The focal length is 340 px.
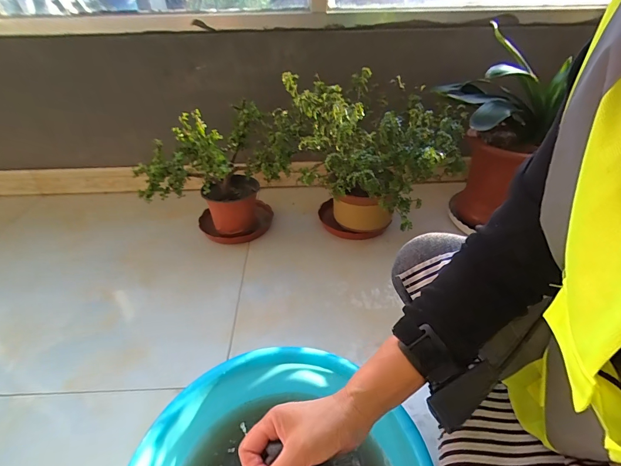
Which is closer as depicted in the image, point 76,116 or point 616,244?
point 616,244

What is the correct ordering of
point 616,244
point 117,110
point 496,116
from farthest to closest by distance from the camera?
1. point 117,110
2. point 496,116
3. point 616,244

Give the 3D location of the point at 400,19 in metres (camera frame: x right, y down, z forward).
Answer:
(0.285, -0.679, 1.072)

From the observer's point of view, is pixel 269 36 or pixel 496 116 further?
pixel 269 36

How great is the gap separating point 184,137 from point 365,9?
0.74m

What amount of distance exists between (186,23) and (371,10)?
1.905 feet

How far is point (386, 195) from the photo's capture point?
74.1cm

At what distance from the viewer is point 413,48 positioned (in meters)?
1.06

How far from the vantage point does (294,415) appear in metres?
0.31

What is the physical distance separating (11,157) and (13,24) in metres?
0.44

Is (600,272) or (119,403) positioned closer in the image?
(600,272)

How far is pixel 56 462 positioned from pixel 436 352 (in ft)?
2.02

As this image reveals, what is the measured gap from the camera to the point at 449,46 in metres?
1.02

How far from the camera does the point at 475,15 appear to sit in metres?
1.06

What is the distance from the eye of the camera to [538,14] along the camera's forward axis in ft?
3.45

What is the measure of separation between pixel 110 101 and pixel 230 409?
1.08 meters

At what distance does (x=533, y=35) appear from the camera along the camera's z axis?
3.500ft

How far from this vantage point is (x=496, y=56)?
40.99 inches

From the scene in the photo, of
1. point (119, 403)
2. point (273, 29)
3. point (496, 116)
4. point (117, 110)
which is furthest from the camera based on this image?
point (117, 110)

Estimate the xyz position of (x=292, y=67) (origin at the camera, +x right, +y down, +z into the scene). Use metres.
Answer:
(-0.055, -0.512, 1.044)

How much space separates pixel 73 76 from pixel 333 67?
0.82 metres

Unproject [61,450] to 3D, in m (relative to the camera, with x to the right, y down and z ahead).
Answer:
(-0.401, 0.351, 0.543)

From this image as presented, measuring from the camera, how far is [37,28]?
1.09m
